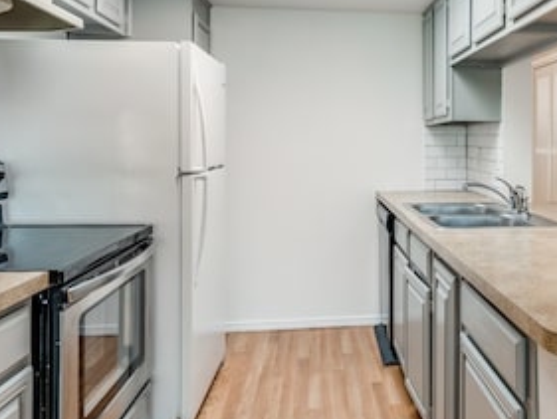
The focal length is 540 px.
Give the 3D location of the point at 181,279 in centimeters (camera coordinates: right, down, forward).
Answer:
(-39, 29, 254)

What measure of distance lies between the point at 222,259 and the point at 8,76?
1.31 metres

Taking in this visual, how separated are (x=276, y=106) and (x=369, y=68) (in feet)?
2.36

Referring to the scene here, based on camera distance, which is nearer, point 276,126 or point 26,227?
point 26,227

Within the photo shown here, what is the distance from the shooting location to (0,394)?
58.0 inches

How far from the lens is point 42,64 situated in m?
2.45

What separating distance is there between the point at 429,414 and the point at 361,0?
2.52m

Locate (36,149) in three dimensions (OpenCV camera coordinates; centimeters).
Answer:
(-97, -27, 250)

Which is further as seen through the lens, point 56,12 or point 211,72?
point 211,72

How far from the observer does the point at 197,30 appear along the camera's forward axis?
11.3 ft

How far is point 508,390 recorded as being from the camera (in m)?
1.24

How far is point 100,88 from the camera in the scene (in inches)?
96.3

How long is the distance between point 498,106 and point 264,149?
1.65 m

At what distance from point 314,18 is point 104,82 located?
5.98 ft

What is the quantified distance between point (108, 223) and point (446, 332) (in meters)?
1.48

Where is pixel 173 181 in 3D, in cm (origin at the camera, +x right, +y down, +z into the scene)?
(-42, -13, 248)

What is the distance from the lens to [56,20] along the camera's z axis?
2104 mm

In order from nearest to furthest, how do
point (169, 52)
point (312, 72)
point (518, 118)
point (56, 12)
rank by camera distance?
point (56, 12) → point (169, 52) → point (518, 118) → point (312, 72)

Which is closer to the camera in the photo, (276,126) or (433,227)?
(433,227)

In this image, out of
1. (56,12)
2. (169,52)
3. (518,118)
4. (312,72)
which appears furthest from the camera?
(312,72)

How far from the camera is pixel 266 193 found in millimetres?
3904

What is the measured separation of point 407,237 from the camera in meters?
2.55

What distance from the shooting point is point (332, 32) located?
3.76m
